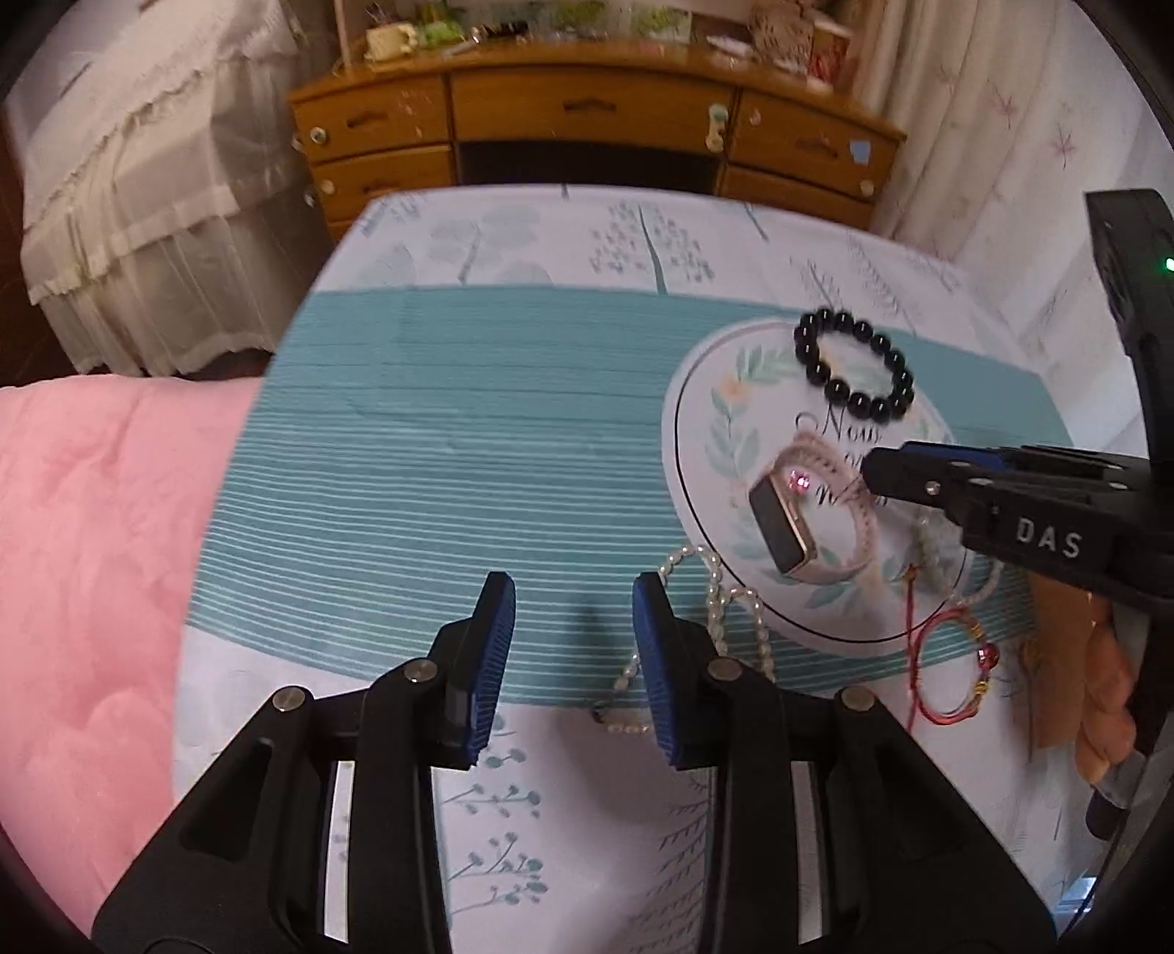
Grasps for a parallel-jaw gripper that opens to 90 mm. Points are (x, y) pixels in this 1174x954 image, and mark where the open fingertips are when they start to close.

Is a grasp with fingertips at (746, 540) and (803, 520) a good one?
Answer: Yes

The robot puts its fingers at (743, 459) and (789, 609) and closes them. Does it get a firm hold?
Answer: No

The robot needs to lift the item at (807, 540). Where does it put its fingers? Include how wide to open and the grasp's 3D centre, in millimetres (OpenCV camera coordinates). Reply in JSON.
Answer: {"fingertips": [[720, 545], [823, 516]], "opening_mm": 56, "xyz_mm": [88, 30, 184]}

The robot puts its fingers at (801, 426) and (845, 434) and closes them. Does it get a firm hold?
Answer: No

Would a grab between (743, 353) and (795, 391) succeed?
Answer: No

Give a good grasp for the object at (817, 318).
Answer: [[784, 314], [830, 347]]

